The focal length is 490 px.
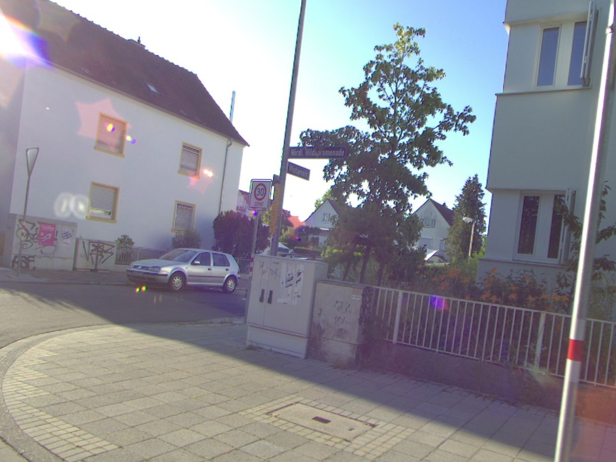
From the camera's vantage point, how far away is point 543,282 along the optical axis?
6774 millimetres

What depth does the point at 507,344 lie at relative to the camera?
20.2 ft

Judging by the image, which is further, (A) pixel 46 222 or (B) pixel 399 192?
(A) pixel 46 222

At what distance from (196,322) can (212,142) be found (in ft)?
58.4

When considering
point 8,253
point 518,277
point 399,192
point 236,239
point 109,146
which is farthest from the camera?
point 236,239

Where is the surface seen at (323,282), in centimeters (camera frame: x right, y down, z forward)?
(24, 73, 711)

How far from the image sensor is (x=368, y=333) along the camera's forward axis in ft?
22.2

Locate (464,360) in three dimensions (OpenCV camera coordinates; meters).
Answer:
(2.04, 1.62, 6.12)

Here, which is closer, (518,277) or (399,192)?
(399,192)

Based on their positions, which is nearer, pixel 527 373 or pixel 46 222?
pixel 527 373

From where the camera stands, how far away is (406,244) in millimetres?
8572

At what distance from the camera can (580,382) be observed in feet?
17.5

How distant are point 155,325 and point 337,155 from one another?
16.6 ft

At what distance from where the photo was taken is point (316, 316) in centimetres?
705

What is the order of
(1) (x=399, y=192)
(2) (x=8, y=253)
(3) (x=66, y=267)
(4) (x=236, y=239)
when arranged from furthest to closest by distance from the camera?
(4) (x=236, y=239)
(3) (x=66, y=267)
(2) (x=8, y=253)
(1) (x=399, y=192)

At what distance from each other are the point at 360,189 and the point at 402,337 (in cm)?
273

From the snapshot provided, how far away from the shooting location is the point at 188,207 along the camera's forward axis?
2652cm

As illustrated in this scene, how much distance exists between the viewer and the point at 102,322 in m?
9.49

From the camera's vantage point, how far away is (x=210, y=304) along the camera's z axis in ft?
46.1

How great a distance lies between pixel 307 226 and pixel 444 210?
2149 cm

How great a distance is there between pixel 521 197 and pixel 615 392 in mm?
4086

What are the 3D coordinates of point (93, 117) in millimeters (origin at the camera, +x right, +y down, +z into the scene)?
(-9098, -4606, 22106)

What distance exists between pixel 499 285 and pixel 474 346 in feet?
3.38
